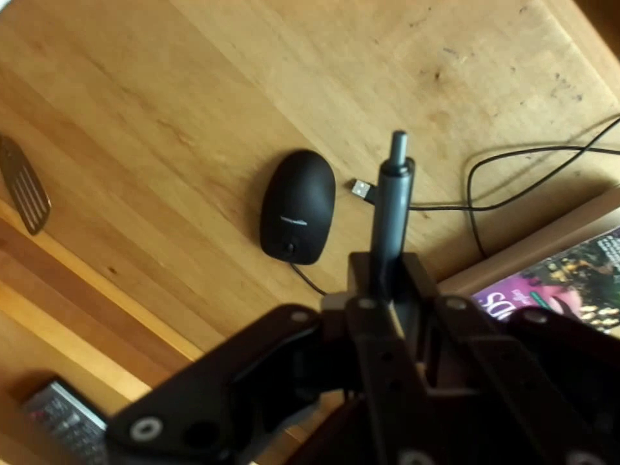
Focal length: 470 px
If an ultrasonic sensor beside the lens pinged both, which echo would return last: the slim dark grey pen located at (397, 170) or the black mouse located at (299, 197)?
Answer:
The black mouse.
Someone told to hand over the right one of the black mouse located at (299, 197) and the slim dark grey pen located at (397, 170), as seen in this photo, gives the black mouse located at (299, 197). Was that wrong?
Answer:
Yes.
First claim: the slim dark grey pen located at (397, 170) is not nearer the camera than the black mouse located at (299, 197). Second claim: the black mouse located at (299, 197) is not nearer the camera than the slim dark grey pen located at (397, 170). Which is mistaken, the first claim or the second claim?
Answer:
The first claim.
